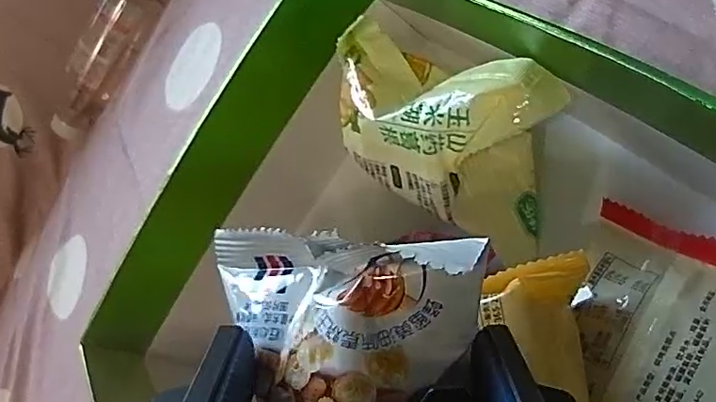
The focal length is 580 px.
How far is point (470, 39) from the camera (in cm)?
18.8
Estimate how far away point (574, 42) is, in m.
0.12
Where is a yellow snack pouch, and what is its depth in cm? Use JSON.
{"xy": [441, 138], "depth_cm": 16.4}
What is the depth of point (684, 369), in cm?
12.8
